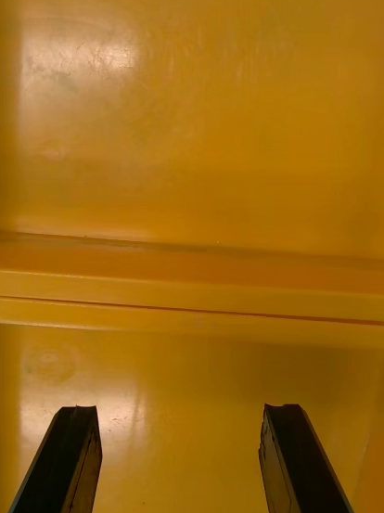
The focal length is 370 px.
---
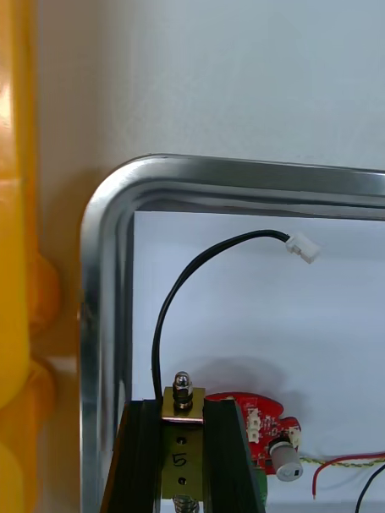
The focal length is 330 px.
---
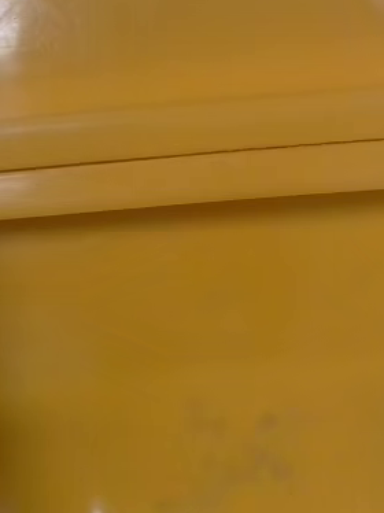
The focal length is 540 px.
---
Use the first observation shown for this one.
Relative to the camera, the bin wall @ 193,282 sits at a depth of 19.2 cm.
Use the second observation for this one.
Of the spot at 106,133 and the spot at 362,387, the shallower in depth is the spot at 106,133.
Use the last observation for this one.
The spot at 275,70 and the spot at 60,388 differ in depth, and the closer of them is the spot at 275,70.
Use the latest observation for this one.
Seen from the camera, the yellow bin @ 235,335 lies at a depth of 25.4 cm.
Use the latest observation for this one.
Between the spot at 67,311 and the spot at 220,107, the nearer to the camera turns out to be the spot at 220,107.
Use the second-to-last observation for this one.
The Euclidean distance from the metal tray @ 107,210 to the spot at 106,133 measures 4.8 cm.
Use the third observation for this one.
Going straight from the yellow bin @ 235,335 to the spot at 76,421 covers 9.3 cm.
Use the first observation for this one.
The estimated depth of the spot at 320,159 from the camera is 24.0 cm.
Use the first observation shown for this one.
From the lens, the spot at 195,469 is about 29.9 cm away.
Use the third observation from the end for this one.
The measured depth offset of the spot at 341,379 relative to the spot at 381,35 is 6.1 cm.
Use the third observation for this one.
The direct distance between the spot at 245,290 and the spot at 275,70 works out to 9.4 cm.
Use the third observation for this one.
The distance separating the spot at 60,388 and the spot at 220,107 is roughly 16.3 cm.
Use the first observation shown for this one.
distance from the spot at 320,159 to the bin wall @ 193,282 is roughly 12.4 cm
